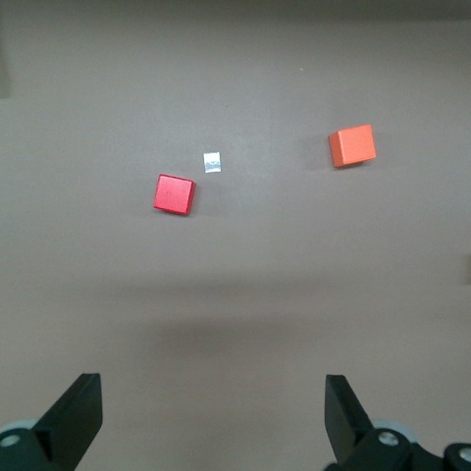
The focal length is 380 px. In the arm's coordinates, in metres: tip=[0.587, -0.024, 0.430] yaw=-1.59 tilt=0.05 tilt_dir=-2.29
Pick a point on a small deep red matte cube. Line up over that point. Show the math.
Small deep red matte cube: at (175, 190)
Spot straight below the gripper: (222, 247)
Error right in the image ≈ -0.064 m
Error up in the image ≈ 0.089 m
Image right, in the arm's axes = (cos(yaw), sin(yaw)) = (cos(-1.59), sin(-1.59)) = (-0.019, -1.000)
Image up, in the arm's axes = (-sin(yaw), cos(yaw)) = (1.000, -0.019)
Move = error right × image right + error up × image up = -0.064 × (-0.019, -1.000) + 0.089 × (1.000, -0.019) = (0.090, 0.062) m
Target = tip + move = (0.587, -0.024) + (0.090, 0.062) = (0.677, 0.038) m
Distance to move = √(0.090² + 0.062²) = 0.109 m
Lined up before moving (within 0.02 m)? 0.109 ≥ 0.02, so no
